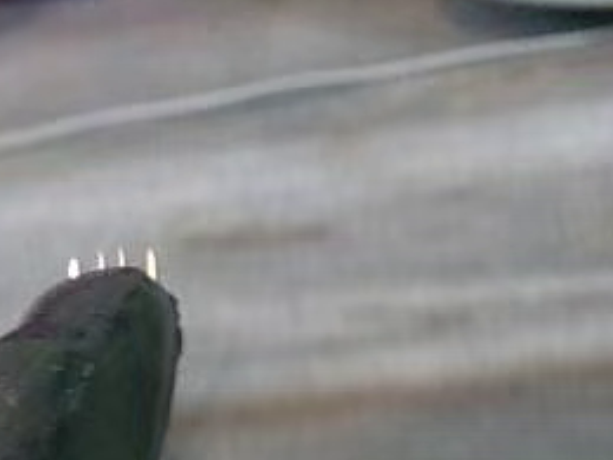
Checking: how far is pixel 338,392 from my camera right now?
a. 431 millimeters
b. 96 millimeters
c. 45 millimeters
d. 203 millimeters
d. 203 millimeters
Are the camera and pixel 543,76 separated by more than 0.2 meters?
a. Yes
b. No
a. Yes
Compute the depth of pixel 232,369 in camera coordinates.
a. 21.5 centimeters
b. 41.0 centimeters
a. 21.5 centimeters
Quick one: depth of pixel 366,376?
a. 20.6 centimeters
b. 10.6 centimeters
a. 20.6 centimeters
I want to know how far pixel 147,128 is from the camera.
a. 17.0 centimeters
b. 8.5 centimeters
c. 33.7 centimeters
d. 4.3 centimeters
c. 33.7 centimeters
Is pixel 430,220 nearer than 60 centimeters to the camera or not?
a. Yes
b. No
a. Yes
